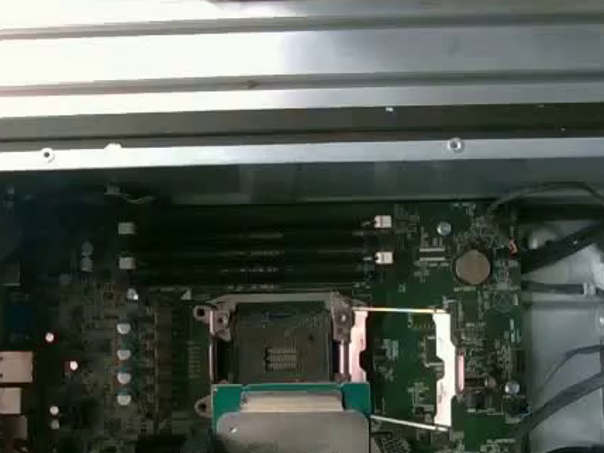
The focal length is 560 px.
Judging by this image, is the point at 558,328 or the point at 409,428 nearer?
the point at 409,428

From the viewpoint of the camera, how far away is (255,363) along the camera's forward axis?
32.4 cm

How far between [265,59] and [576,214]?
0.22 m

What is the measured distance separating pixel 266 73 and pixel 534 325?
0.23 m

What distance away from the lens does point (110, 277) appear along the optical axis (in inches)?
12.84

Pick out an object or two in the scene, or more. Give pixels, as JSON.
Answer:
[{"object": "cpu cover", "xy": [441, 380]}]

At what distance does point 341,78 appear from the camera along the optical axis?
0.37 metres

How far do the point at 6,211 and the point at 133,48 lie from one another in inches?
6.21

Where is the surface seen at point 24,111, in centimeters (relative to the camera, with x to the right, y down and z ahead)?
(-18.5, -7.7, 36.0)

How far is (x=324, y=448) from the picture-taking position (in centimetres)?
15.3

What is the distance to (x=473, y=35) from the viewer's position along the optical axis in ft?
1.25

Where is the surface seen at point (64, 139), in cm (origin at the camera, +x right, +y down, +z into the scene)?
(-8.1, -3.0, 18.5)

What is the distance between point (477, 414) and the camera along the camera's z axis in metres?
0.33

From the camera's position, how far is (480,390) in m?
0.33

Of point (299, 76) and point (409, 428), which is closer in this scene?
point (409, 428)

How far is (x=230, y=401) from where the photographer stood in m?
0.16

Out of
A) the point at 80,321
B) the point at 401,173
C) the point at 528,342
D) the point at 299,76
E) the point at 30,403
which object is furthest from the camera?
the point at 299,76

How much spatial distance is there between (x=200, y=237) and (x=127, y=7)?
0.17 m
